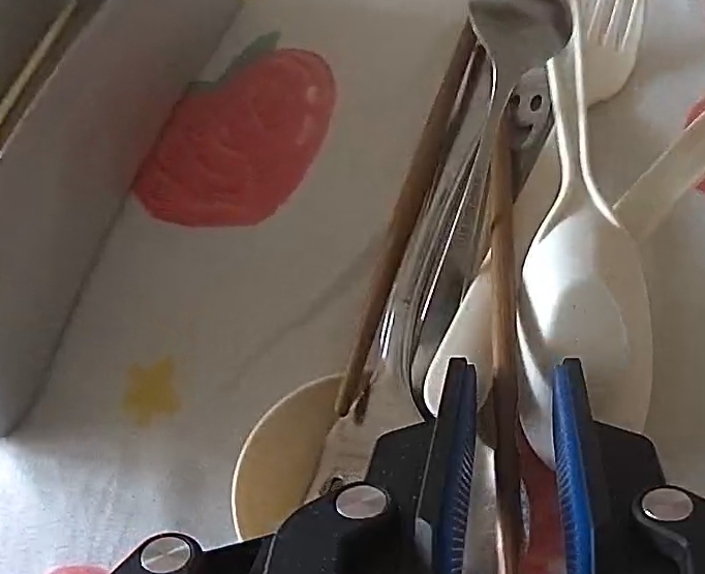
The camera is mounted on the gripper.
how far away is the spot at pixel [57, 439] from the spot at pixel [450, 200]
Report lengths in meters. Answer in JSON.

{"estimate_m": 0.140}

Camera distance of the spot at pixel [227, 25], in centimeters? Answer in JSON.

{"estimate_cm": 23.9}

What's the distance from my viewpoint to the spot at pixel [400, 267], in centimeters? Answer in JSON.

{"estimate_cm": 15.9}

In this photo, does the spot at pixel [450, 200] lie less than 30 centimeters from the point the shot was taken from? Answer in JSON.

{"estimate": true}

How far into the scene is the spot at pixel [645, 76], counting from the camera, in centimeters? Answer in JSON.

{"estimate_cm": 17.5}

